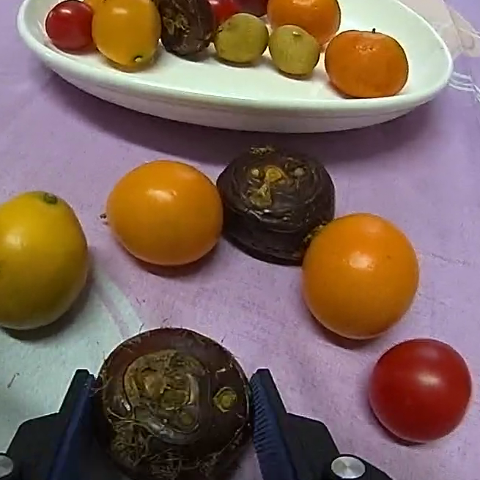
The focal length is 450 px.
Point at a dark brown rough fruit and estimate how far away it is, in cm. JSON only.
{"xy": [173, 425], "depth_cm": 10.1}
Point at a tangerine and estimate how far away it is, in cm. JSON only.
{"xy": [360, 269], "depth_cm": 12.0}
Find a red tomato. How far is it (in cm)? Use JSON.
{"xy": [421, 385], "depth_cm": 10.4}
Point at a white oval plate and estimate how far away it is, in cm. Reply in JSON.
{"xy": [283, 111], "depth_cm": 15.4}
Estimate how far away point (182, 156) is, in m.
0.186
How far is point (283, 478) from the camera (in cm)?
8.0
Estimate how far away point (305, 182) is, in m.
0.147
